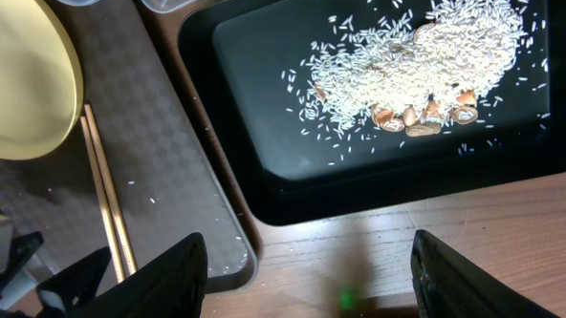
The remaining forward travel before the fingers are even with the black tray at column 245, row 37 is 19.5 cm.
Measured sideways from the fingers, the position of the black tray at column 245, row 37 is 4.9 cm to the left.
